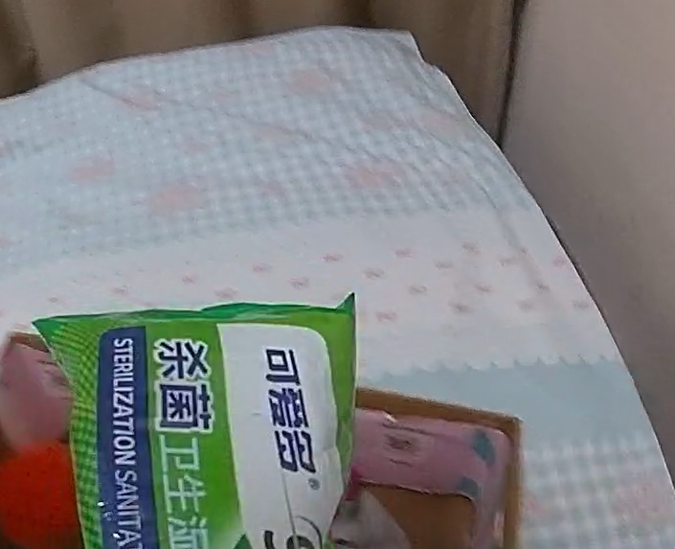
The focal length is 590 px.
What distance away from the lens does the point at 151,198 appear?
1.877ft

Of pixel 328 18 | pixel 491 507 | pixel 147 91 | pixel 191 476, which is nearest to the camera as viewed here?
pixel 191 476

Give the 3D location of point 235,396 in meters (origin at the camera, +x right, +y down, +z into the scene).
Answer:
(-0.019, 0.023, 0.109)

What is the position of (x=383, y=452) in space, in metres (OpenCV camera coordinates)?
(0.028, 0.102, 0.332)

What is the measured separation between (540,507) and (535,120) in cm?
61.6

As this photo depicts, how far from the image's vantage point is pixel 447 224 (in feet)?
1.80

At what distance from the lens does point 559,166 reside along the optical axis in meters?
0.77

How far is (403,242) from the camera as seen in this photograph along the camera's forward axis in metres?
0.53

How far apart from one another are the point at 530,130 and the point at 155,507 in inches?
33.89

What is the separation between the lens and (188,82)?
672 mm

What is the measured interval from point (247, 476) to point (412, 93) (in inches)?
25.33

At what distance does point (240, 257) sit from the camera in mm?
519

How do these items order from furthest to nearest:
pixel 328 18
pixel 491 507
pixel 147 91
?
pixel 328 18
pixel 147 91
pixel 491 507

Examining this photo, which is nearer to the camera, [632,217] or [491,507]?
[491,507]

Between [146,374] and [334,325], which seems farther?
[334,325]

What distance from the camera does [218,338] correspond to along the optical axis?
0.382 ft

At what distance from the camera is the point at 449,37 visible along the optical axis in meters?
0.88

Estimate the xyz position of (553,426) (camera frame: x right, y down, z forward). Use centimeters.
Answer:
(16.3, 10.3, 40.6)

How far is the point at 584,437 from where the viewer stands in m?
0.40

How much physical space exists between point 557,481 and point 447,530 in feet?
0.31

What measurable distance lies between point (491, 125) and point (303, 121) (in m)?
0.41

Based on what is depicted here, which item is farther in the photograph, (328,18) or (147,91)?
(328,18)

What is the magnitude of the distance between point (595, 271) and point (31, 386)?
65.3 centimetres
